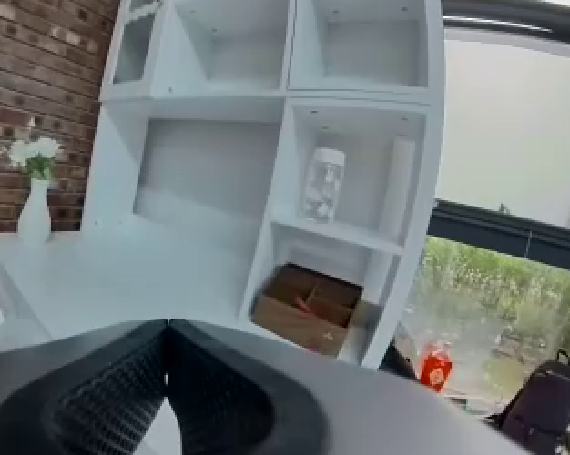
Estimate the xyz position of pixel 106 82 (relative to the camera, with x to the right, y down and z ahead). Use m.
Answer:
(-0.577, -0.499, 0.713)

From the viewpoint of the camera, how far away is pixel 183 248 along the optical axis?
3.201 feet

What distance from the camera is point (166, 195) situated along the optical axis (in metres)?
0.998

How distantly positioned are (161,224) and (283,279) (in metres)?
0.611

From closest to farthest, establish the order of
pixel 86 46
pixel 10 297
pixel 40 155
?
pixel 10 297, pixel 40 155, pixel 86 46

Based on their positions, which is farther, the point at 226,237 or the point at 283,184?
the point at 226,237

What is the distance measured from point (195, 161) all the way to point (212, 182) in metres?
0.110

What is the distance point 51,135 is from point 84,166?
0.192m

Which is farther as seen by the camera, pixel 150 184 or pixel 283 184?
pixel 150 184

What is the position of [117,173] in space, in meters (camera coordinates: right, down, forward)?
(-0.615, -0.195, 0.881)

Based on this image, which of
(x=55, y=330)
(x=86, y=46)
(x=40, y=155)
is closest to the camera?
(x=55, y=330)

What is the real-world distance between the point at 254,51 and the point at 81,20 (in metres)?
0.671

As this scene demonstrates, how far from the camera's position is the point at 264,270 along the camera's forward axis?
61.7cm

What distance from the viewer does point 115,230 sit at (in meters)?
0.936

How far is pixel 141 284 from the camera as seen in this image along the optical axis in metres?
0.617

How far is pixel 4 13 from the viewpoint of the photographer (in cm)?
37.7

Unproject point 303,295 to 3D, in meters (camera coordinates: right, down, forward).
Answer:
(0.043, 0.147, 0.627)

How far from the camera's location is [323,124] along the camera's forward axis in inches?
26.05

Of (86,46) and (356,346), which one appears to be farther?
(86,46)

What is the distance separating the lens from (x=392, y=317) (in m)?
0.503

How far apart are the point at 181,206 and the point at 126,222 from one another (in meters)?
0.260

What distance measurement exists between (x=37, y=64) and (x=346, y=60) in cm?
99.2

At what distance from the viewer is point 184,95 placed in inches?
24.55
